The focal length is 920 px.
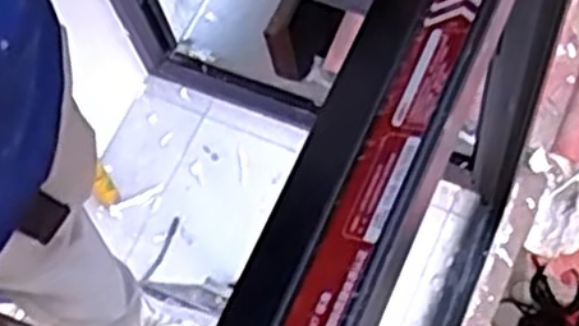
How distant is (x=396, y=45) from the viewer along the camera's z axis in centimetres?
56.9

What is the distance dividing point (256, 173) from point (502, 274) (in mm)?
803

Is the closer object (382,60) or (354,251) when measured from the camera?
(354,251)

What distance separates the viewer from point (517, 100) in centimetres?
212.5

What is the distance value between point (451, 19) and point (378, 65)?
0.178 ft

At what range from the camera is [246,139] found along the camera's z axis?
9.487ft

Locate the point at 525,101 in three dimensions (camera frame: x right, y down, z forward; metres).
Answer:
(0.549, -0.142, 2.109)

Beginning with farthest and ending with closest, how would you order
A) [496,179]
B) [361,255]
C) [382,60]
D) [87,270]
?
1. [496,179]
2. [87,270]
3. [382,60]
4. [361,255]

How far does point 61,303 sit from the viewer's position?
44.83 inches

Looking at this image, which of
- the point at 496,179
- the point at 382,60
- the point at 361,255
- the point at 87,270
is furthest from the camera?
the point at 496,179

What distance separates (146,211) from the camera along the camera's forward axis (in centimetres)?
283.2

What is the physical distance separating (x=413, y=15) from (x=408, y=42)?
0.018m

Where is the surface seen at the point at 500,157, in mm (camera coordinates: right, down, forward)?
(586, -14, 2528)

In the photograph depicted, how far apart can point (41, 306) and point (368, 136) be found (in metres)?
0.706

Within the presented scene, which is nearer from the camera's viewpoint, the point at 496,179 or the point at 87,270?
the point at 87,270

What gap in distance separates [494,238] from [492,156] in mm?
306

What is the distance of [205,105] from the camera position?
2949mm

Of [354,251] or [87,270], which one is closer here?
[354,251]

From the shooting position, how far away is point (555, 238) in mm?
2755

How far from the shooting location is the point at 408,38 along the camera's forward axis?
570mm

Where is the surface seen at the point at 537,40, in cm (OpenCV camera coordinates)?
(52.9, -26.1, 193.4)

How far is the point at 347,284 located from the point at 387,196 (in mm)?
56

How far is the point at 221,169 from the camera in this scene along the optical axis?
2.870 m
